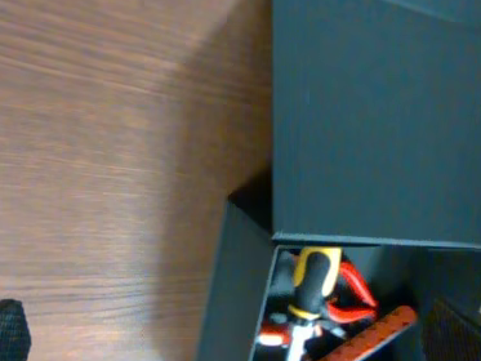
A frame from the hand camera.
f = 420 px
<question>Which way should the orange socket rail at (374, 338) slide to get closer to the centre of the photo, left or right?</question>
<answer>left</answer>
<question>From which side should air be blown at the red pliers at (351, 313) to move it toward the photo's middle, left or right?</question>
<answer>right</answer>
